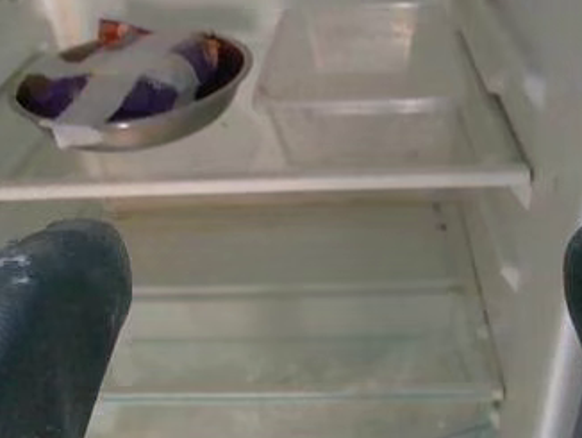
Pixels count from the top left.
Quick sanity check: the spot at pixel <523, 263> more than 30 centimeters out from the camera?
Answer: Yes
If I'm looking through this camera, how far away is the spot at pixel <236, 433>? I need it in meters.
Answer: Maybe 0.587 meters.
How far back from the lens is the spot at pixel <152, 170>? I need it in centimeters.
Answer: 47.6 centimeters, roughly.
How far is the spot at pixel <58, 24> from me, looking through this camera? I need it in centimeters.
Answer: It's roughly 66.3 centimeters from the lens.
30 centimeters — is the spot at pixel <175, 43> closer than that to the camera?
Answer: No
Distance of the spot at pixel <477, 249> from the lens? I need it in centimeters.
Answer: Its depth is about 57.7 centimeters.
